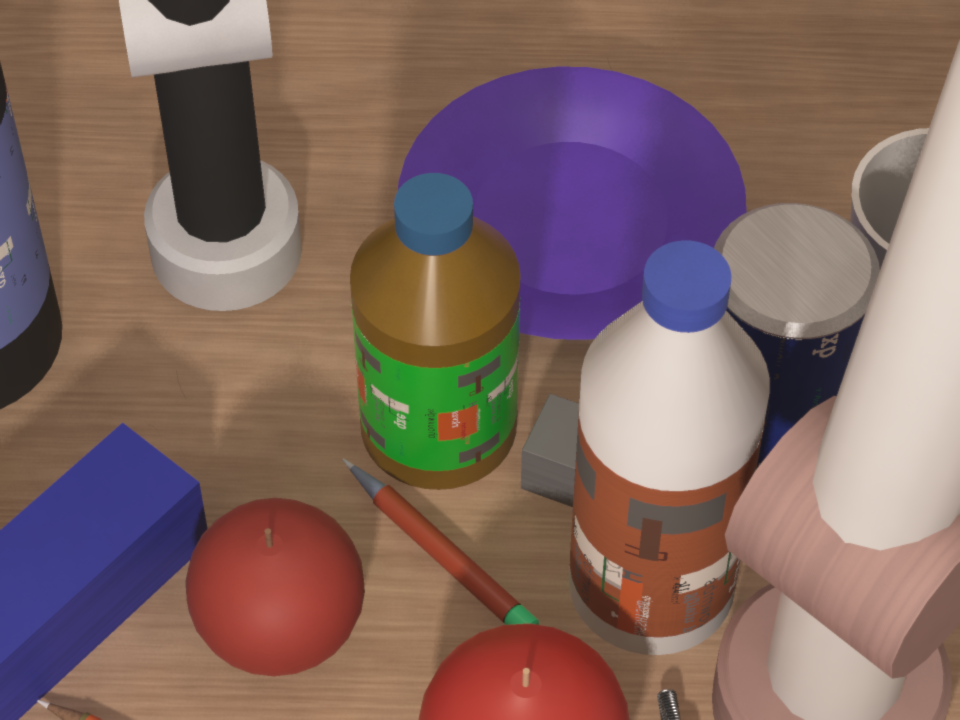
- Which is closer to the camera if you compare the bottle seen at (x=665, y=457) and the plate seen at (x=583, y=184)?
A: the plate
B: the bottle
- B: the bottle
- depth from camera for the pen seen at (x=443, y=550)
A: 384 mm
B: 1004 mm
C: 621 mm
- B: 1004 mm
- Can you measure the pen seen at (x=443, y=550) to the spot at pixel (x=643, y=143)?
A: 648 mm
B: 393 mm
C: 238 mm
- C: 238 mm
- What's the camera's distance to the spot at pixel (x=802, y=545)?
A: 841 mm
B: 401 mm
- A: 841 mm
